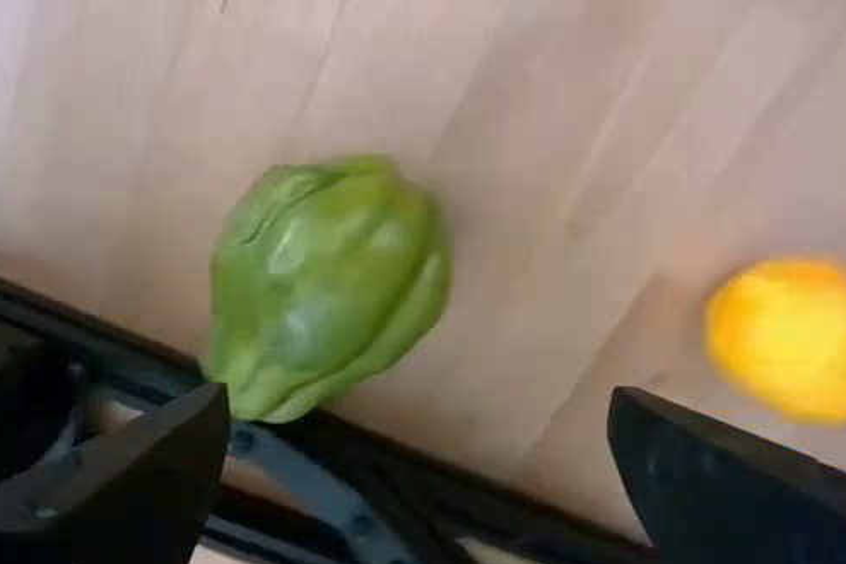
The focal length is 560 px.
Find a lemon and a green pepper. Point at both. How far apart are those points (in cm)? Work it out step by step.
Lemon: pixel (807, 335), depth ≈ 17.4 cm
Green pepper: pixel (330, 282), depth ≈ 15.8 cm
Gap in the image plane ≈ 15.2 cm
Depth gap = 17.4 - 15.8 = 1.6 cm
Distance = sqrt(gap in the image plane^2 + depth gap^2) = sqrt(15.2^2 + 1.6^2) = 15.3 cm
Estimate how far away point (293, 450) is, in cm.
20.3
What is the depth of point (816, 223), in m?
0.200
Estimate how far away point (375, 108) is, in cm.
18.8
